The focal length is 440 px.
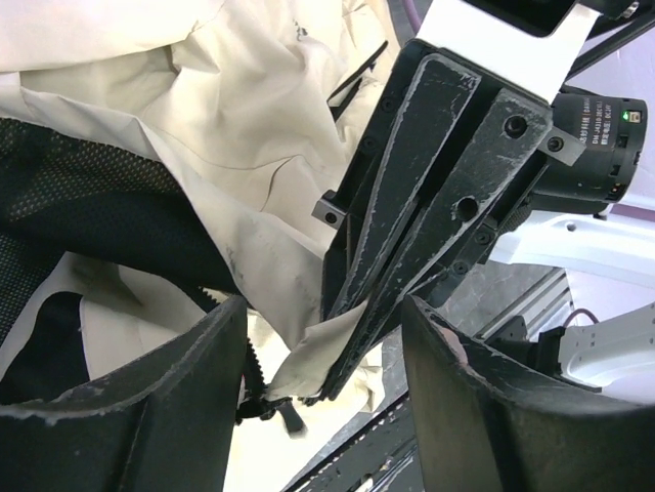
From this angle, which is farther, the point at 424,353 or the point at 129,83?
the point at 129,83

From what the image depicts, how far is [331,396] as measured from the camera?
151 mm

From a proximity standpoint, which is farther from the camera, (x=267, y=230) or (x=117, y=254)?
(x=117, y=254)

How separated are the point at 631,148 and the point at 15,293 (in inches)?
15.33

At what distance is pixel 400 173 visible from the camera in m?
0.16

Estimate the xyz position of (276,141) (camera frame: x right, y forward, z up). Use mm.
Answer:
(-47, 409, 96)

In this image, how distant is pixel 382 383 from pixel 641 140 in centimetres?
33.2

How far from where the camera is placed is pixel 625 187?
0.23m

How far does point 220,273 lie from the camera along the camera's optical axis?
0.24 meters

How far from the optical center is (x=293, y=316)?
186 mm

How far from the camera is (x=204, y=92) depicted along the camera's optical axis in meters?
0.34

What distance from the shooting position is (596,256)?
29.6cm

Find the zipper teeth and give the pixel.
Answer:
(248, 359)

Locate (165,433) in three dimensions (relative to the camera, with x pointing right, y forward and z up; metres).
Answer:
(-0.027, 0.073, -0.031)

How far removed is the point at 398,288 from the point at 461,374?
7.3cm

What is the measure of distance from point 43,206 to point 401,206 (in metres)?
0.19

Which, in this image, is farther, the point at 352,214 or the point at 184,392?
the point at 352,214

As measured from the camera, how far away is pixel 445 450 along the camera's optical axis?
0.301 feet
